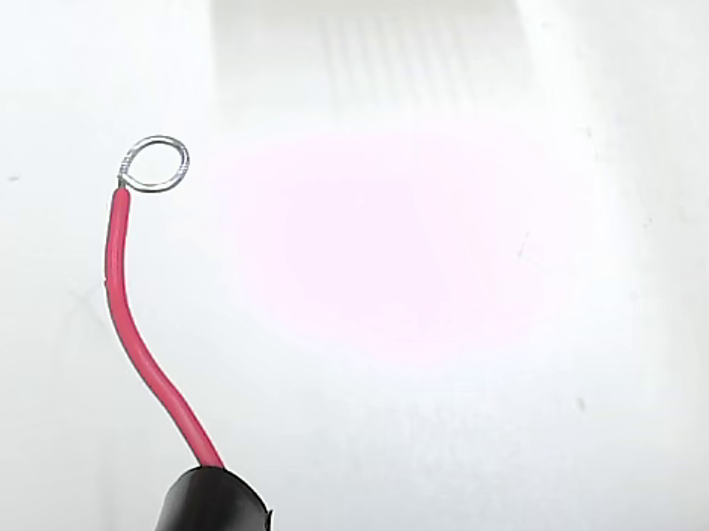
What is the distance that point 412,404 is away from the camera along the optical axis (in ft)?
1.049

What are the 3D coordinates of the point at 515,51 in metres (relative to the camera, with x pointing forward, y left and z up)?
(0.389, -0.062, 0.083)

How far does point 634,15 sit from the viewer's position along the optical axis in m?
0.408

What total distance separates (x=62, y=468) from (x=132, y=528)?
29 mm

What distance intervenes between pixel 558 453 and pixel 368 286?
82 millimetres

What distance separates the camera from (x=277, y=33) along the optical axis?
1.243 ft

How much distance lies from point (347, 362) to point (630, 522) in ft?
0.344

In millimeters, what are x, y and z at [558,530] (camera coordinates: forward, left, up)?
(305, -64, -82)

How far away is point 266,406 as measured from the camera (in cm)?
31.4

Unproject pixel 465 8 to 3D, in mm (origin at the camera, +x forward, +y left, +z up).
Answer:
(396, -44, 102)

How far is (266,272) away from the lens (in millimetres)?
335

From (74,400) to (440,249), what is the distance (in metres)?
0.130

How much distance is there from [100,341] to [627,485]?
174mm

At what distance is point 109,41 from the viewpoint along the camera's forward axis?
369mm

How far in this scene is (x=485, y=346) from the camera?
0.332 m

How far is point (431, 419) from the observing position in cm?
31.8

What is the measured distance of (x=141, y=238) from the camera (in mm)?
335

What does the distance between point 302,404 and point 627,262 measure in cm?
12.5
